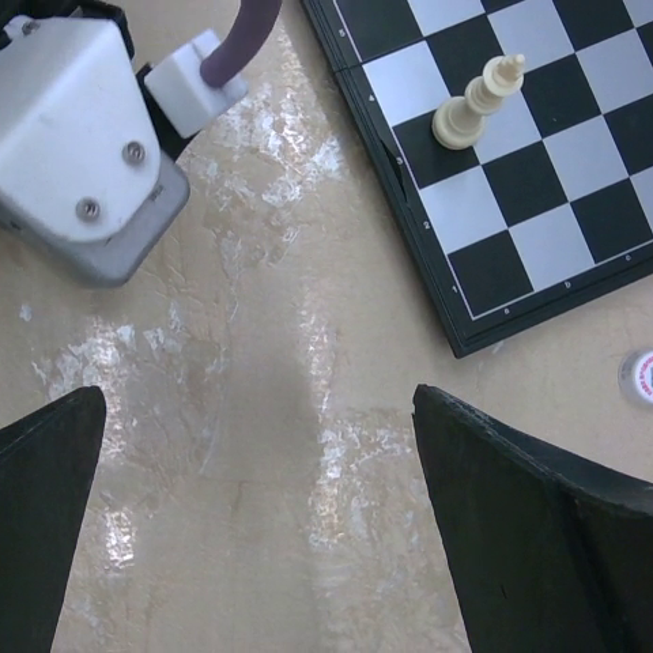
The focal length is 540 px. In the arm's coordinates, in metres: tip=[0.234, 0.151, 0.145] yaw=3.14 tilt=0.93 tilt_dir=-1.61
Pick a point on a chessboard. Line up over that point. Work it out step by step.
Chessboard: pixel (528, 223)
Spot straight below the gripper: (247, 382)
Offset right in the image ≈ 0.144 m
Offset up in the image ≈ 0.081 m
Image right, in the arm's axes = (cos(yaw), sin(yaw)) = (cos(3.14), sin(3.14)) = (-1.000, 0.002)
Image up, in the arm's axes = (-sin(yaw), cos(yaw)) = (-0.002, -1.000)
Move = offset right × image right + offset up × image up = 0.144 × (-1.000, 0.002) + 0.081 × (-0.002, -1.000) = (-0.144, -0.081) m
Target = tip + move = (0.234, 0.151) + (-0.144, -0.081) = (0.090, 0.070) m
Distance to move = √((-0.144)² + (-0.081)²) = 0.165 m
Lined up before the move (within 0.02 m)? 0.165 ≥ 0.02, so no
